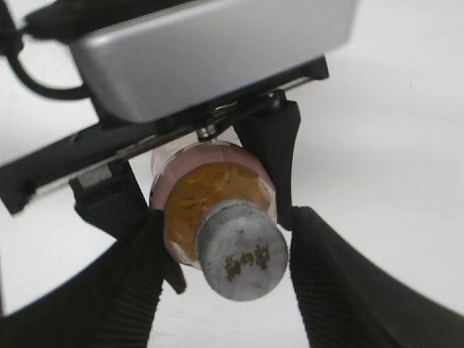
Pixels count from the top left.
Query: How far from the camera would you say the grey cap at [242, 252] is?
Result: 114 mm.
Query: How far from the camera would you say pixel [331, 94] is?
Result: 342 mm.
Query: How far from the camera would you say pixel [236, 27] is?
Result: 79 mm.
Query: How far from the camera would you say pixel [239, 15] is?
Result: 77 mm.
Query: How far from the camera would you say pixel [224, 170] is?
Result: 152 mm.
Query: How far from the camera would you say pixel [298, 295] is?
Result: 111 mm.
